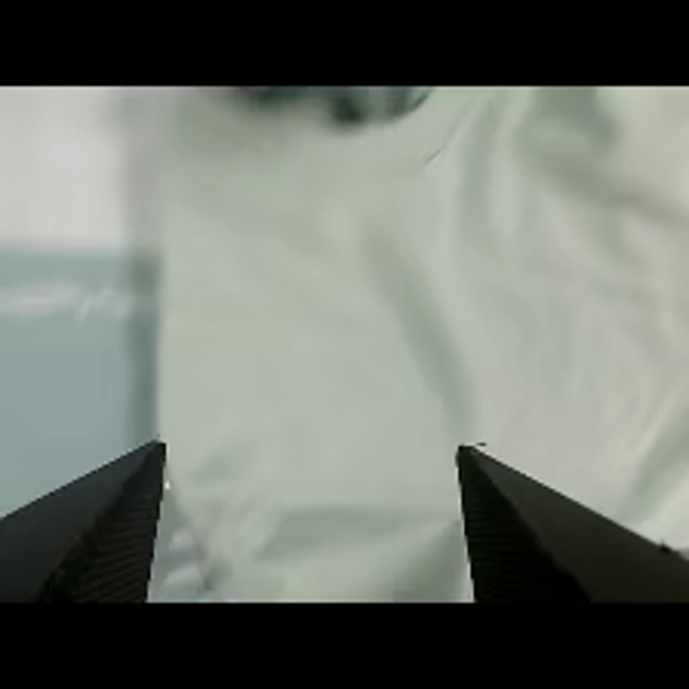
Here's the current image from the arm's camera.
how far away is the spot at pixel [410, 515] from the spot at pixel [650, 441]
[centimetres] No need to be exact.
19 cm.
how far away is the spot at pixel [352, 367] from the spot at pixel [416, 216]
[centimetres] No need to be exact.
7 cm.
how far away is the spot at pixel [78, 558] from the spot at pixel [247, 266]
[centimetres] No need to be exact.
20 cm.
